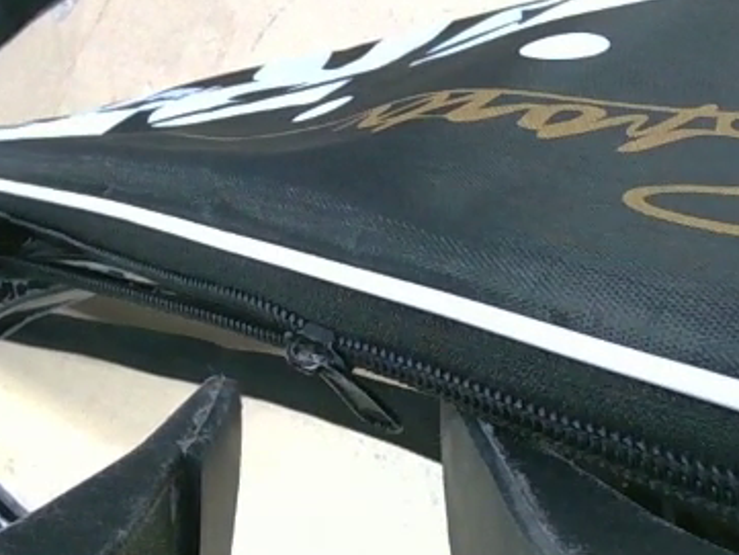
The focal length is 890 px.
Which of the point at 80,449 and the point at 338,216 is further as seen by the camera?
the point at 80,449

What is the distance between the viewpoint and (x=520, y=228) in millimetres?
128

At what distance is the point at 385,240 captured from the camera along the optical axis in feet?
0.436

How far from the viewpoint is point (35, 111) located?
474 mm

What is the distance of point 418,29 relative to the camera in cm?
34.8

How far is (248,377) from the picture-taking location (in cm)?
37.7

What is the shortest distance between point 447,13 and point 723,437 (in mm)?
274

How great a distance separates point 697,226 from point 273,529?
0.287 m

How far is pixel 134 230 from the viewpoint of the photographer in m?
0.166

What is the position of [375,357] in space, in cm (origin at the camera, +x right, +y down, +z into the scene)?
(0.1, 1.2, 13.0)

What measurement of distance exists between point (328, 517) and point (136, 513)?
280 millimetres

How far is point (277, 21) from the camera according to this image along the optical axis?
38.8 cm

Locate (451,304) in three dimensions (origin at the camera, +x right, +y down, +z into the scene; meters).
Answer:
(0.011, 0.004, 0.119)

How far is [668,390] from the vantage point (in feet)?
0.321

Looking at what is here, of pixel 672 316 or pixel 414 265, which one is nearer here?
pixel 672 316

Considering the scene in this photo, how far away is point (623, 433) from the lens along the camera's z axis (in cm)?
10.4

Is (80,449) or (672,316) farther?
(80,449)

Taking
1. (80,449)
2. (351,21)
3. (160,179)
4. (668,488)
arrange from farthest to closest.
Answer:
(80,449) > (351,21) > (160,179) > (668,488)

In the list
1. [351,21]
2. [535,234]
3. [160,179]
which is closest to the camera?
[535,234]

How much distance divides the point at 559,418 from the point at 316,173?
2.67 inches

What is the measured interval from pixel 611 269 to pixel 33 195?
13.0 centimetres

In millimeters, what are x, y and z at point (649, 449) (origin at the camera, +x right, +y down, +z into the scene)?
(32, 20, 102)

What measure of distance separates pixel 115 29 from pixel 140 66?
2.9 cm
